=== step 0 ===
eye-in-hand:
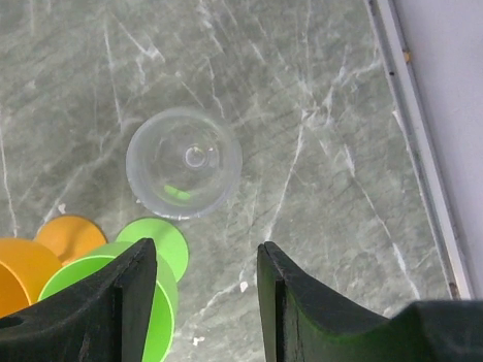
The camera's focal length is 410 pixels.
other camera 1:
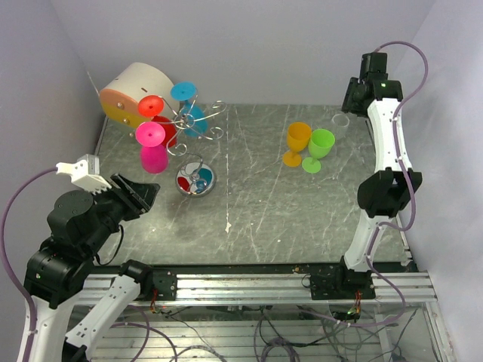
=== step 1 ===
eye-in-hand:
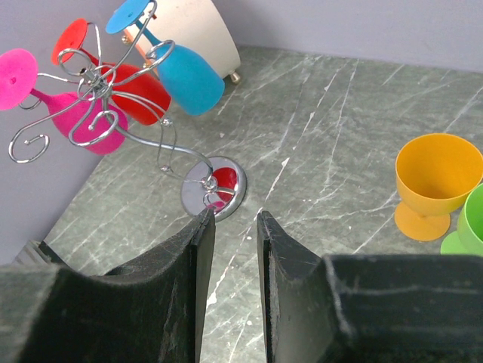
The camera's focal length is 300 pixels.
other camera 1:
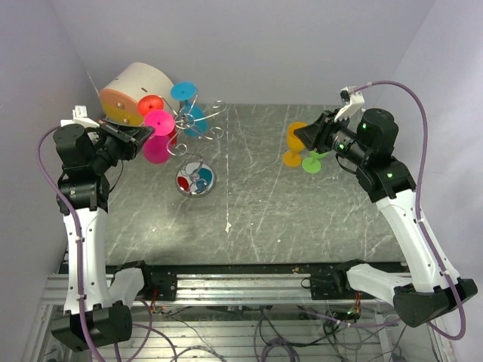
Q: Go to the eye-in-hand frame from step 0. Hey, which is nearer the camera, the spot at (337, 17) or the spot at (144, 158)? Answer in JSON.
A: {"result": "spot at (144, 158)"}
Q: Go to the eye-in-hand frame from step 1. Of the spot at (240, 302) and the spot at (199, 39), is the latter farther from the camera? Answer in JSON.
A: {"result": true}
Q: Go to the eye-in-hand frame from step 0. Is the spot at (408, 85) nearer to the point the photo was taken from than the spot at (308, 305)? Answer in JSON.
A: {"result": false}
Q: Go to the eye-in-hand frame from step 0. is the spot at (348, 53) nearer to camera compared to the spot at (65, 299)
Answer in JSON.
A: {"result": false}
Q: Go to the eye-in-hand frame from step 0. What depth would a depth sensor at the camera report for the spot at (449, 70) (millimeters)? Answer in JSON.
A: {"result_mm": 377}
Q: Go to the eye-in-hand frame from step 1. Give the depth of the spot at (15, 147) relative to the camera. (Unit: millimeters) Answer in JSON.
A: {"result_mm": 676}
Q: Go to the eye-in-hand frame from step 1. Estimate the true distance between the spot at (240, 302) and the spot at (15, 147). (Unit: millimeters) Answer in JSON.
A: {"result_mm": 619}
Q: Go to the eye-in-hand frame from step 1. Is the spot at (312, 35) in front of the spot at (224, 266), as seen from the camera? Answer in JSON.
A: {"result": false}
